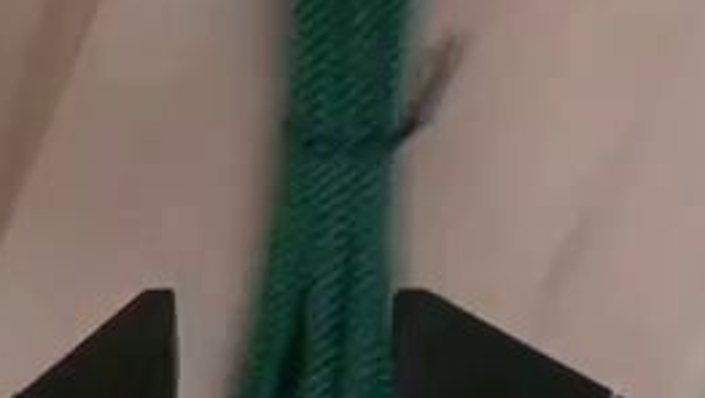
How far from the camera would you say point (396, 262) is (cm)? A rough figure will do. Roughly 15 cm.
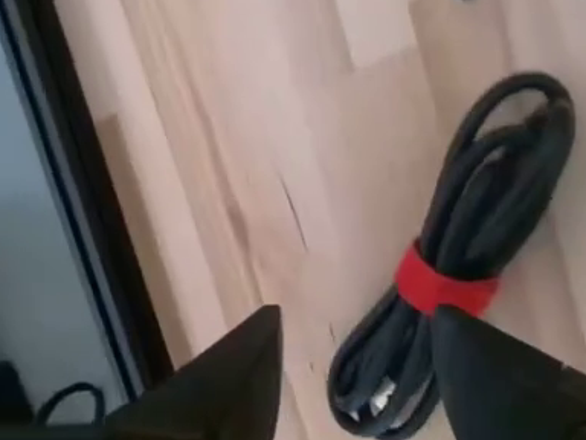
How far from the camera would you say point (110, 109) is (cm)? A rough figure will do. Roughly 23 cm.
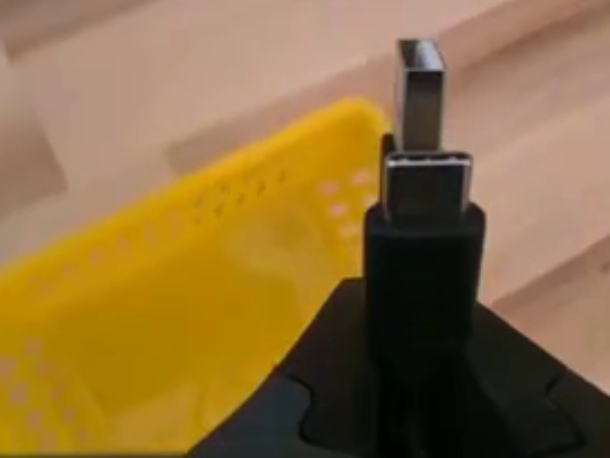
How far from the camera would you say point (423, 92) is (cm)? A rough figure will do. Roughly 8 cm.
